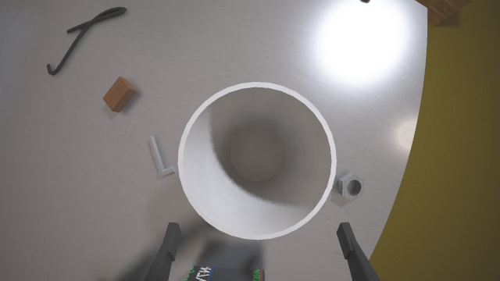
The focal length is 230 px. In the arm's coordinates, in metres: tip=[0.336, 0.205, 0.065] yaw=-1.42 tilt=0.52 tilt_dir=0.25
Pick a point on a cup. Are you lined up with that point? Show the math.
Cup: pixel (257, 161)
Going straight down, the gripper lands at: (260, 196)
Offset right in the image ~ -0.003 m
Offset up in the image ~ 0.037 m
Image right, in the arm's axes = (cos(yaw), sin(yaw)) = (cos(-1.42), sin(-1.42)) = (0.150, -0.989)
Image up, in the arm's axes = (-sin(yaw), cos(yaw)) = (0.989, 0.150)
Move = offset right * image right + offset up * image up = -0.003 * (0.150, -0.989) + 0.037 * (0.989, 0.150) = (0.036, 0.009) m
New position = tip + move = (0.336, 0.205) + (0.036, 0.009) = (0.372, 0.214) m
Distance to move = sqrt(0.036**2 + 0.009**2) = 0.037 m
Lined up (within 0.02 m)? 0.037 >= 0.02, so no
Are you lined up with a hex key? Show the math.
Hex key: pixel (158, 160)
Going straight down, the gripper lands at: (260, 196)
Offset right in the image ~ -0.108 m
Offset up in the image ~ 0.035 m
Image right, in the arm's axes = (cos(yaw), sin(yaw)) = (cos(-1.42), sin(-1.42)) = (0.150, -0.989)
Image up, in the arm's axes = (-sin(yaw), cos(yaw)) = (0.989, 0.150)
Move = offset right * image right + offset up * image up = -0.108 * (0.150, -0.989) + 0.035 * (0.989, 0.150) = (0.018, 0.112) m
New position = tip + move = (0.336, 0.205) + (0.018, 0.112) = (0.354, 0.317) m
Distance to move = sqrt(0.018**2 + 0.112**2) = 0.113 m
Lined up (within 0.02 m)? 0.113 >= 0.02, so no
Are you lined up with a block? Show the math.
Block: pixel (119, 94)
Going straight down, the gripper lands at: (260, 196)
Offset right in the image ~ -0.159 m
Offset up in the image ~ 0.106 m
Image right, in the arm's axes = (cos(yaw), sin(yaw)) = (cos(-1.42), sin(-1.42)) = (0.150, -0.989)
Image up, in the arm's axes = (-sin(yaw), cos(yaw)) = (0.989, 0.150)
Move = offset right * image right + offset up * image up = -0.159 * (0.150, -0.989) + 0.106 * (0.989, 0.150) = (0.081, 0.173) m
New position = tip + move = (0.336, 0.205) + (0.081, 0.173) = (0.417, 0.378) m
Distance to move = sqrt(0.081**2 + 0.173**2) = 0.191 m
Lined up (within 0.02 m)? 0.191 >= 0.02, so no
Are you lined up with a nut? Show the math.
Nut: pixel (358, 187)
Going straight down, the gripper lands at: (260, 196)
Offset right in the image ~ 0.106 m
Offset up in the image ~ 0.009 m
Image right, in the arm's axes = (cos(yaw), sin(yaw)) = (cos(-1.42), sin(-1.42)) = (0.150, -0.989)
Image up, in the arm's axes = (-sin(yaw), cos(yaw)) = (0.989, 0.150)
Move = offset right * image right + offset up * image up = 0.106 * (0.150, -0.989) + 0.009 * (0.989, 0.150) = (0.025, -0.103) m
New position = tip + move = (0.336, 0.205) + (0.025, -0.103) = (0.361, 0.102) m
Distance to move = sqrt(0.025**2 + (-0.103)**2) = 0.106 m
Lined up (within 0.02 m)? 0.106 >= 0.02, so no
